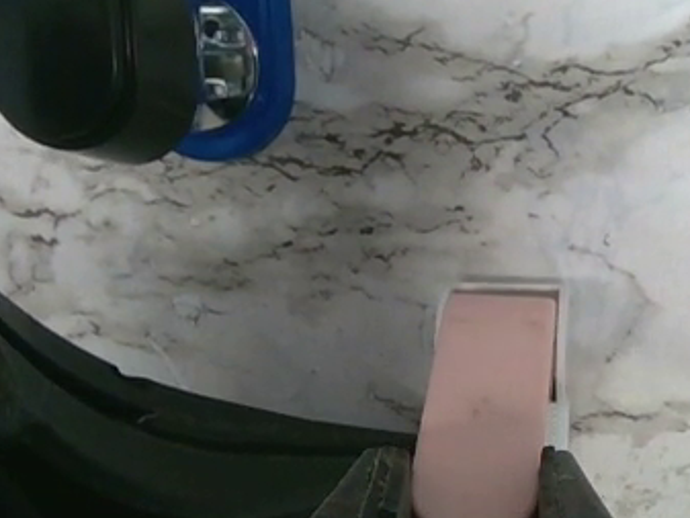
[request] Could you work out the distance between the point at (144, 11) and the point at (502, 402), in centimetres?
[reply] Somewhere around 8.5 cm.
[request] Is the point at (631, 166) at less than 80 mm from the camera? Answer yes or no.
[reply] no
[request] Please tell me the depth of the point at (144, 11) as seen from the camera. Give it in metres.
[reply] Maybe 0.150 m.
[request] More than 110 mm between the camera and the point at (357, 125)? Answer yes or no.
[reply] yes
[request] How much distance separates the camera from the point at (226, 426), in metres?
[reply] I'd estimate 0.172 m.
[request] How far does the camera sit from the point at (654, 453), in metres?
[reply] 0.199 m from the camera.
